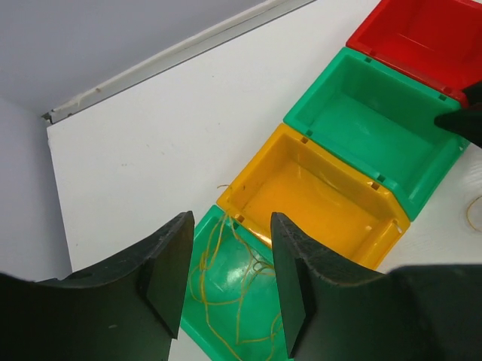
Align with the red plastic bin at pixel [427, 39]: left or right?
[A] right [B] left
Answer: A
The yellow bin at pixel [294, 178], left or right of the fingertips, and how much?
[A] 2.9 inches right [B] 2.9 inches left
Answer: A
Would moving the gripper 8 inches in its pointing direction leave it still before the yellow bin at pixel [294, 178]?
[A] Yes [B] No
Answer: B
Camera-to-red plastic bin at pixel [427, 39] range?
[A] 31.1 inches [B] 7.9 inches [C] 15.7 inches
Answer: C
